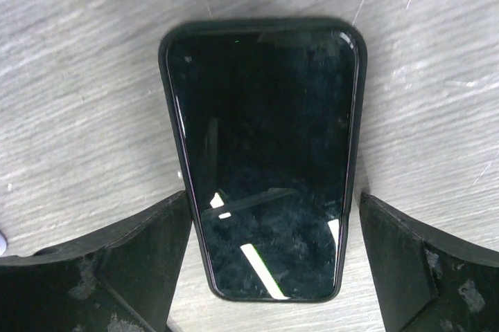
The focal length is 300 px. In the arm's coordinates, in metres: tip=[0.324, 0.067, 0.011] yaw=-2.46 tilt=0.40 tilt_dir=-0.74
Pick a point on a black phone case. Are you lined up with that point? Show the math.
Black phone case: pixel (251, 24)
Going straight down, the gripper lands at: (274, 200)
Error right in the image ≈ -0.007 m
Error up in the image ≈ 0.080 m
Image right, in the arm's axes = (cos(yaw), sin(yaw)) = (cos(-2.46), sin(-2.46)) = (-0.777, -0.630)
Image up, in the arm's axes = (-sin(yaw), cos(yaw)) = (0.630, -0.777)
Move = error right * image right + error up * image up = -0.007 * (-0.777, -0.630) + 0.080 * (0.630, -0.777) = (0.056, -0.058) m
Target = tip + move = (0.324, 0.067) + (0.056, -0.058) = (0.380, 0.009) m
Length of the move = sqrt(0.056^2 + (-0.058)^2) = 0.081 m
Lined up (within 0.02 m)? 0.081 >= 0.02, so no
